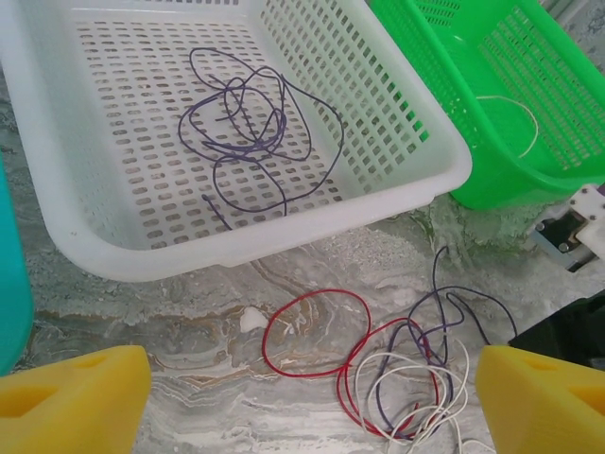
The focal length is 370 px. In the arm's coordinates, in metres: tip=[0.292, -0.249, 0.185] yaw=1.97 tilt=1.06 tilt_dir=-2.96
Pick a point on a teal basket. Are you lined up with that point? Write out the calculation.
Teal basket: at (15, 300)
Going straight down, the gripper lands at: (216, 425)
Error right in the image ≈ -0.090 m
Error up in the image ≈ 0.027 m
Image right, in the arm's axes = (cos(yaw), sin(yaw)) = (cos(1.97), sin(1.97)) = (-0.389, 0.921)
Image up, in the arm's axes = (-sin(yaw), cos(yaw)) = (-0.921, -0.389)
Move = error right × image right + error up × image up = -0.090 × (-0.389, 0.921) + 0.027 × (-0.921, -0.389) = (0.010, -0.093) m
Goal = tip + move = (0.292, -0.249) + (0.010, -0.093) = (0.302, -0.342) m
Length of the move = √(0.010² + (-0.093)²) = 0.094 m
Lined up (within 0.02 m)? 0.094 ≥ 0.02, so no
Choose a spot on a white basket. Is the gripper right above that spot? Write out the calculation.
White basket: at (101, 80)
Going straight down, the gripper lands at: (216, 425)
Error right in the image ≈ -0.135 m
Error up in the image ≈ 0.254 m
Image right, in the arm's axes = (cos(yaw), sin(yaw)) = (cos(1.97), sin(1.97)) = (-0.389, 0.921)
Image up, in the arm's axes = (-sin(yaw), cos(yaw)) = (-0.921, -0.389)
Move = error right × image right + error up × image up = -0.135 × (-0.389, 0.921) + 0.254 × (-0.921, -0.389) = (-0.181, -0.223) m
Goal = tip + move = (0.292, -0.249) + (-0.181, -0.223) = (0.111, -0.472) m
Length of the move = √((-0.181)² + (-0.223)²) = 0.287 m
Lined up (within 0.02 m)? 0.287 ≥ 0.02, so no
